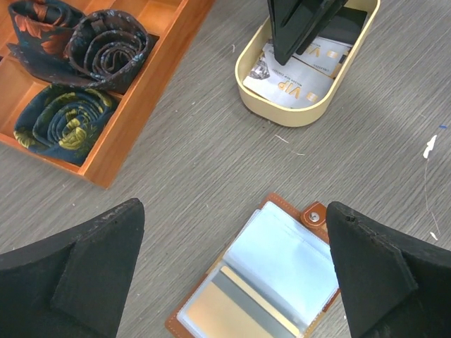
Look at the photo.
**Question:** gripper axis vs the pale VIP card @ (x=292, y=84): inside 4 cm?
**Answer:** No.

**Question:** do i go right to grab the tray @ (x=16, y=89)?
**Answer:** No.

**Question:** How far are the tips of the gripper jaws from the card holder @ (x=230, y=296)?
**Answer:** Approximately 15.0 cm.

